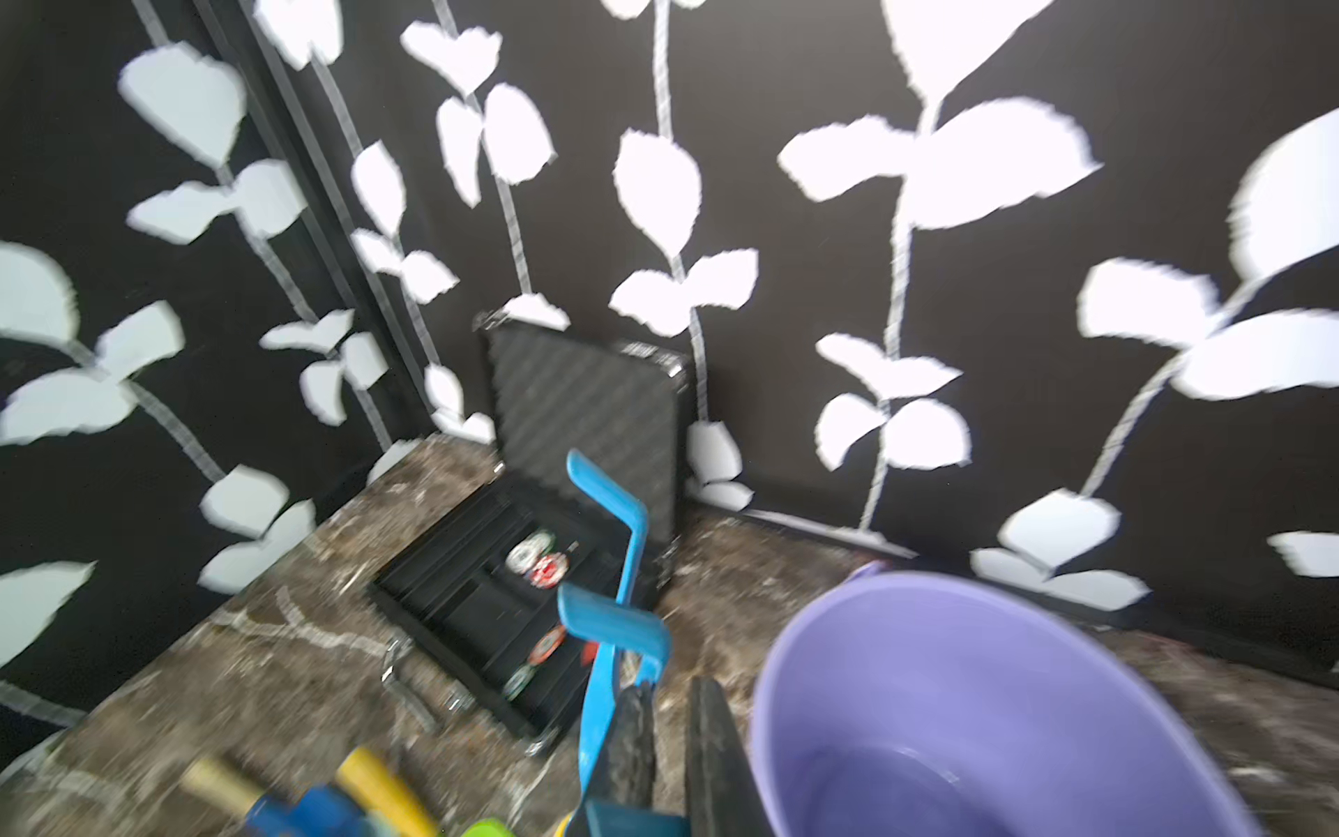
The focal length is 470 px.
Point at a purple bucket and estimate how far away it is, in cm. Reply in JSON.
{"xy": [946, 716], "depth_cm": 33.5}
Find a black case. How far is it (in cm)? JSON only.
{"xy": [597, 399], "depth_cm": 50.6}
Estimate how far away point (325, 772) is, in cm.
42.3
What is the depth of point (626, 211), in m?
0.47
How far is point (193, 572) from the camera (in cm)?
58.6
